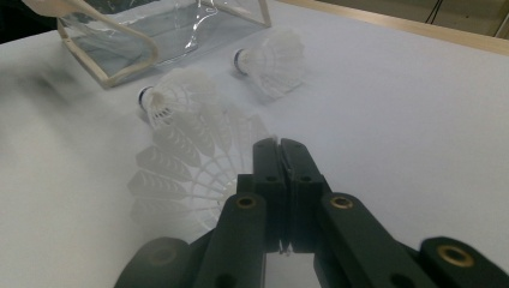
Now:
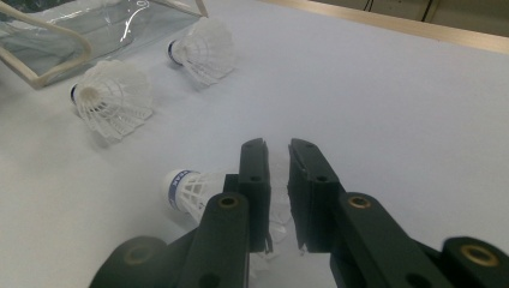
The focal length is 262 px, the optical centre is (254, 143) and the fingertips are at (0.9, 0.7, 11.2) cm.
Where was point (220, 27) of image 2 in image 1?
[292, 38]
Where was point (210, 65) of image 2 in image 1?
[276, 77]
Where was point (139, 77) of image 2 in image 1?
[208, 86]
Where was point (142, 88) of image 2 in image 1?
[208, 97]
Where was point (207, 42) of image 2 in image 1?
[275, 53]
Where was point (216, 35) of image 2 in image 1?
[286, 46]
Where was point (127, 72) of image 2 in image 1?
[196, 80]
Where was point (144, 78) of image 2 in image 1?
[212, 88]
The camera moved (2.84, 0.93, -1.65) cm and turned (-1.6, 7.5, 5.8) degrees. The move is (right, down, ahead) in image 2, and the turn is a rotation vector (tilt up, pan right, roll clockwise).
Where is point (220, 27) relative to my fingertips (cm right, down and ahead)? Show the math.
Match in image 1: (292, 38)
Lens distortion: small
Corrected for the turn = (292, 38) rotated by (1.6, -7.5, -5.8) degrees = (247, 29)
Disparity in x = 247 - 220 = 27 px
Pixels from centre = 247 - 254 = -7 px
Depth = (focal length * move right - pixels from centre * move ahead) / disparity = (262 * 2.84 - (-7) * (-1.65)) / 27 = (744.08 - 11.55) / 27 = 732.53 / 27 = 27.1 cm
Right of the camera = (x - centre x) * depth / focal length = (220 - 254) * 27.1 / 262 = -3.5 cm
Down from the camera = (y - centre y) * depth / focal length = (27 - 143) * 27.1 / 262 = -12.0 cm
From the fingertips = (right, down, depth) - fingertips = (-3.5, -12.0, 27.1) - (0.9, 0.7, 11.2) = (-4.4, -12.7, 15.9) cm
Would the fingertips close on that exact spot? no
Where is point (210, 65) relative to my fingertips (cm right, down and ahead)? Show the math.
Match in image 1: (276, 77)
Lens distortion: small
Corrected for the turn = (276, 77) rotated by (1.6, -7.5, -5.8) degrees = (235, 69)
Disparity in x = 235 - 210 = 25 px
Pixels from centre = 235 - 254 = -19 px
Depth = (focal length * move right - pixels from centre * move ahead) / disparity = (262 * 2.84 - (-19) * (-1.65)) / 25 = (744.08 - 31.35) / 25 = 712.73 / 25 = 28.5 cm
Right of the camera = (x - centre x) * depth / focal length = (210 - 254) * 28.5 / 262 = -4.8 cm
Down from the camera = (y - centre y) * depth / focal length = (65 - 143) * 28.5 / 262 = -8.5 cm
From the fingertips = (right, down, depth) - fingertips = (-4.8, -8.5, 28.5) - (0.9, 0.7, 11.2) = (-5.7, -9.2, 17.3) cm
Would the fingertips close on that exact spot? no
